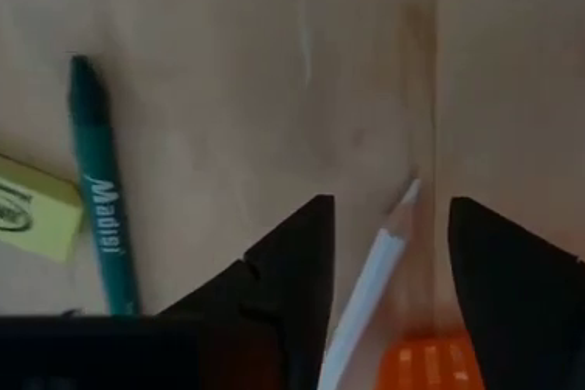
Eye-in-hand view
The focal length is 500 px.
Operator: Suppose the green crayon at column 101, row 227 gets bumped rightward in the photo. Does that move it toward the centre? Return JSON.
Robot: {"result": "yes"}
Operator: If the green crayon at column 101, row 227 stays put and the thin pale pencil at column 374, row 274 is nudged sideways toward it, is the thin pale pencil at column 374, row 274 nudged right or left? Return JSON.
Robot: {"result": "left"}
